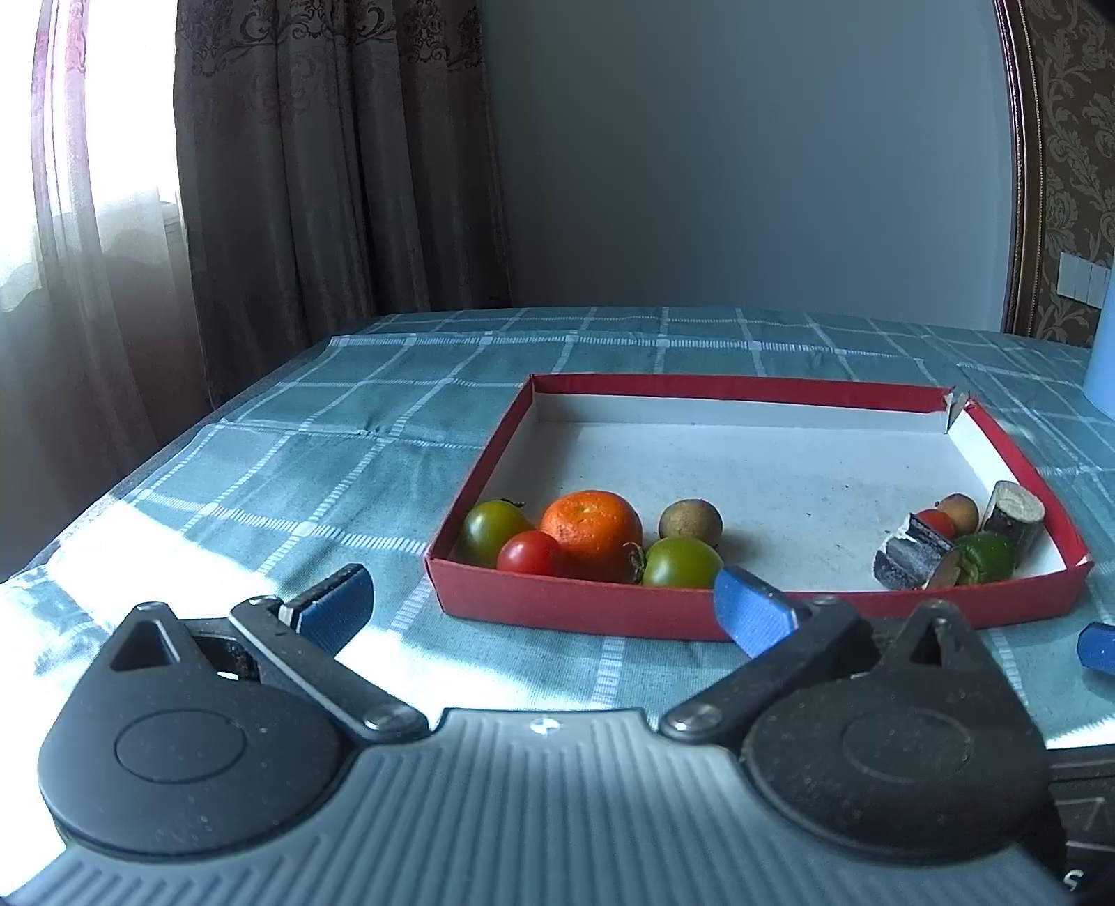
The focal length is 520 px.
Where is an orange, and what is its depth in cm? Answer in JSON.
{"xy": [591, 523], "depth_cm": 20.9}
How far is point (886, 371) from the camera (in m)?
0.408
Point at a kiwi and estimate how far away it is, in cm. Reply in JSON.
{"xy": [690, 521], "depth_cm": 21.6}
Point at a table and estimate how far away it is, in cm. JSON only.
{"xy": [335, 433], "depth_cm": 37.5}
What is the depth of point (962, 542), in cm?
17.4
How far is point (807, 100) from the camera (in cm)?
81.1
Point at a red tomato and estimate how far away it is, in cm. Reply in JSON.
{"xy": [528, 553], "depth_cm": 19.6}
